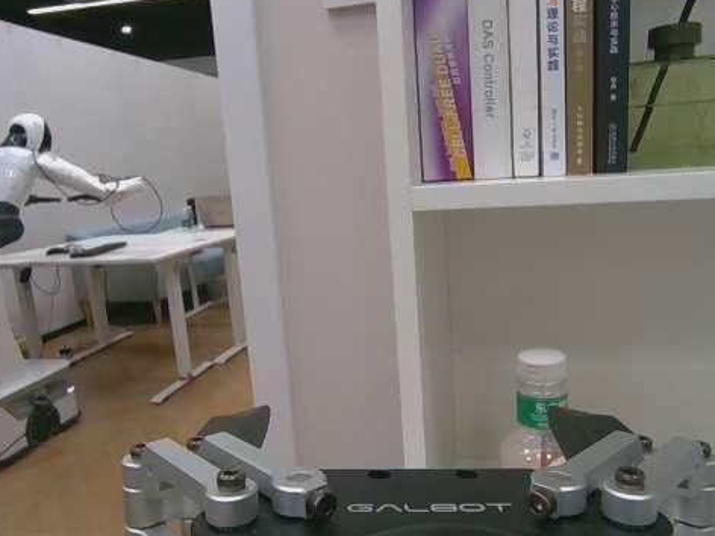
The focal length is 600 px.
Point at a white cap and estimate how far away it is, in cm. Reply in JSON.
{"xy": [540, 367], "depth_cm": 46.9}
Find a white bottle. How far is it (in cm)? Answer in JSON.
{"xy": [530, 447], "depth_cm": 48.0}
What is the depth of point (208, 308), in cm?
468.5
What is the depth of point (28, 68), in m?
3.958
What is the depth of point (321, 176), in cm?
70.7
